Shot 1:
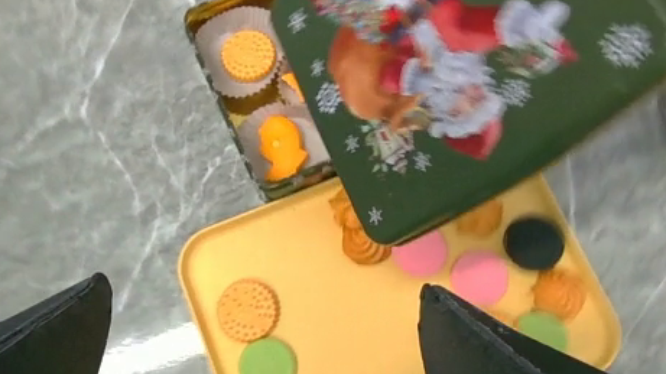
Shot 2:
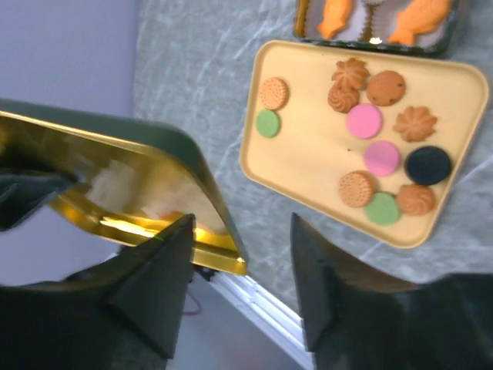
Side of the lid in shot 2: left.
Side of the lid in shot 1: right.
